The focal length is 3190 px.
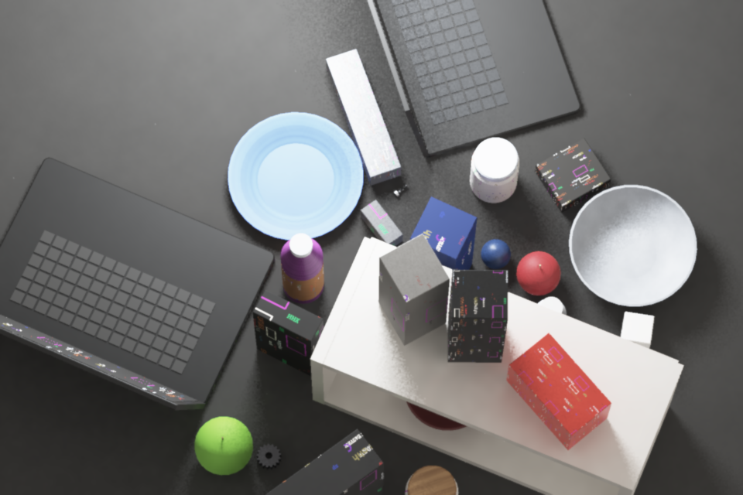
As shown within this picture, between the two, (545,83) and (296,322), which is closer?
(296,322)

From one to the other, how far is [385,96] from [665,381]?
2.090 ft

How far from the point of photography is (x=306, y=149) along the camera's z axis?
14.781 ft

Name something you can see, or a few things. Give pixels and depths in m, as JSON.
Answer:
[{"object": "box", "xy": [286, 331], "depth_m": 4.252}]

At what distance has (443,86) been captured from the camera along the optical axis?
14.848 ft

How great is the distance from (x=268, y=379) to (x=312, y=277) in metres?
0.17

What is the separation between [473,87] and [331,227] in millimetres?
292

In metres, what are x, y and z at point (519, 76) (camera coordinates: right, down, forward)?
(0.211, -0.242, 4.531)

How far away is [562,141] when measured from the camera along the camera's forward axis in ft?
14.81

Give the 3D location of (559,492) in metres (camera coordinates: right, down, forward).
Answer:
(0.256, 0.333, 4.341)

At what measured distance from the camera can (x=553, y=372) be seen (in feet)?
13.50

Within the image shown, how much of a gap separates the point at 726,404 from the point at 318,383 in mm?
570

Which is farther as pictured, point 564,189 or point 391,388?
point 564,189

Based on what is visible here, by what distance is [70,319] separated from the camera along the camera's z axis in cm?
441.8

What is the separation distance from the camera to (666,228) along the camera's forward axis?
14.641 ft

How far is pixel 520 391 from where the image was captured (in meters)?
4.17

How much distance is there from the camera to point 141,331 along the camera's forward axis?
14.479ft
